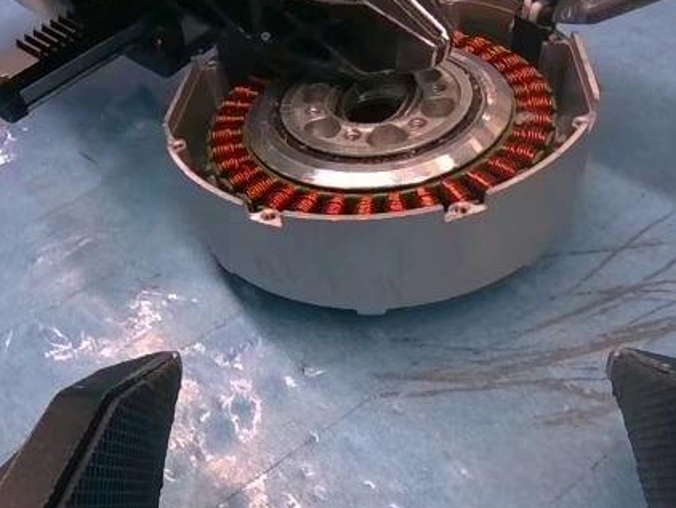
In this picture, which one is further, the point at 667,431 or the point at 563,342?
the point at 563,342

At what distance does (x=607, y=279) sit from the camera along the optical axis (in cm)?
14.0

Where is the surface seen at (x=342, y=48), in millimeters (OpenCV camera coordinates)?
(1, -45, 144)

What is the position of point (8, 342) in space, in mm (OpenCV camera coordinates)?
(-77, 21, 145)

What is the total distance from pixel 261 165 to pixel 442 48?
0.045 m

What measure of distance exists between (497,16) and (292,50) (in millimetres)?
54

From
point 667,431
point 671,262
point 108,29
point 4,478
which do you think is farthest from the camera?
point 108,29

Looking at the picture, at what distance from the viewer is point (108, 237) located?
0.166 m

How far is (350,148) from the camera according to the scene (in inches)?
5.28

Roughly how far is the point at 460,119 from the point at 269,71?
5.3cm

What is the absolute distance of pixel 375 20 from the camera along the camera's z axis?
0.445 ft

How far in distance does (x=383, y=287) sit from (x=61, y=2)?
0.118m

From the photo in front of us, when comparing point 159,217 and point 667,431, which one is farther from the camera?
point 159,217

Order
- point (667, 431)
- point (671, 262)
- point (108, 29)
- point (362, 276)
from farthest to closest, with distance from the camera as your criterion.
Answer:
point (108, 29), point (671, 262), point (362, 276), point (667, 431)

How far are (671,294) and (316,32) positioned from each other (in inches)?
3.77

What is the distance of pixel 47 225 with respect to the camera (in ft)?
0.566

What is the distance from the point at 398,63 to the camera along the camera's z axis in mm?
140

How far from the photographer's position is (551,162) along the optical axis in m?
0.115

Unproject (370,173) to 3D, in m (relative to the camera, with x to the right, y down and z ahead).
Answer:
(0.007, -0.016, 0.129)

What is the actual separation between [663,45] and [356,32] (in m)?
0.113

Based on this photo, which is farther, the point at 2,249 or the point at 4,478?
the point at 2,249

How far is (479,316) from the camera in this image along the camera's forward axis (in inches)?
5.38

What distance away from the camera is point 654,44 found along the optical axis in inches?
7.85
